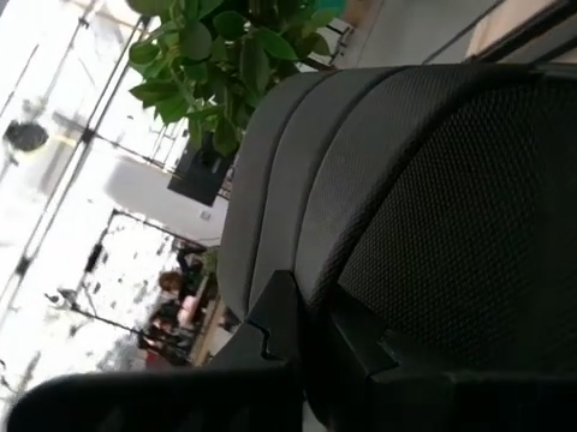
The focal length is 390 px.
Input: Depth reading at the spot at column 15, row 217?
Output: Around 3.30 metres.
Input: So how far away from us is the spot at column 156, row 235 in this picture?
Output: Maybe 3.49 metres.
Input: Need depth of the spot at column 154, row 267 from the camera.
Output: Approximately 3.50 metres.
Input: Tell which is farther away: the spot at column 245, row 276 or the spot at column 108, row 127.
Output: That's the spot at column 108, row 127.
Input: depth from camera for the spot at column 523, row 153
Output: The camera is 0.12 metres from the spot at column 523, row 153.
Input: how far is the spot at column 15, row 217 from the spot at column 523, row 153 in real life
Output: Looks like 4.03 metres.
